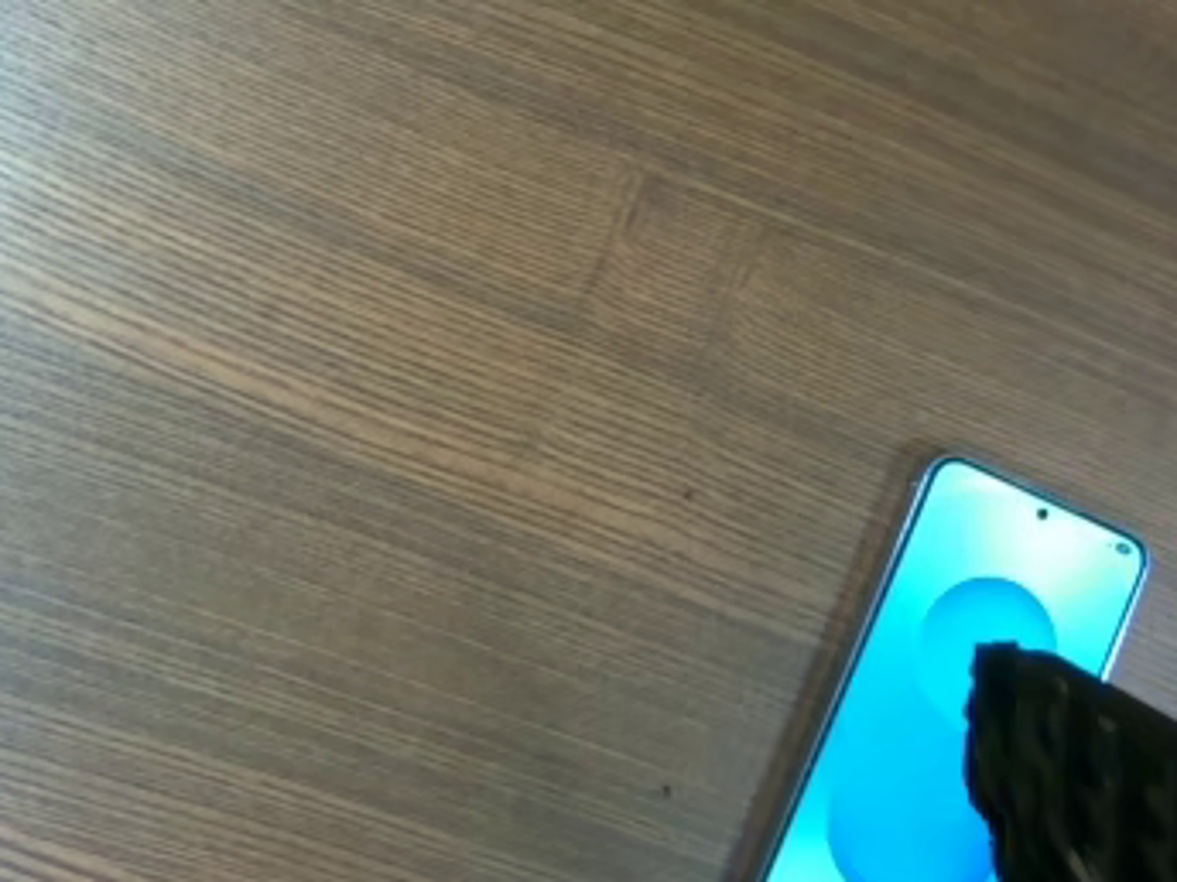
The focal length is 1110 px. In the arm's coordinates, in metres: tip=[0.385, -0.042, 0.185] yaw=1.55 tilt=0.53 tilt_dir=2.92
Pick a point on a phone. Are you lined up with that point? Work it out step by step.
Phone: at (1011, 569)
Spot straight below the gripper: (378, 483)
Gap right in the image ≈ 0.174 m
Gap up in the image ≈ -0.024 m
Image right, in the arm's axes = (cos(yaw), sin(yaw)) = (cos(1.55), sin(1.55)) = (0.021, 1.000)
Image up, in the arm's axes = (-sin(yaw), cos(yaw)) = (-1.000, 0.021)
Move = gap right * image right + gap up * image up = 0.174 * (0.021, 1.000) + (-0.024) * (-1.000, 0.021) = (0.028, 0.173) m
Goal = tip + move = (0.385, -0.042) + (0.028, 0.173) = (0.413, 0.131) m
Length of the move = sqrt(0.028^2 + 0.173^2) = 0.175 m
Lined up (within 0.02 m)? 0.175 >= 0.02, so no
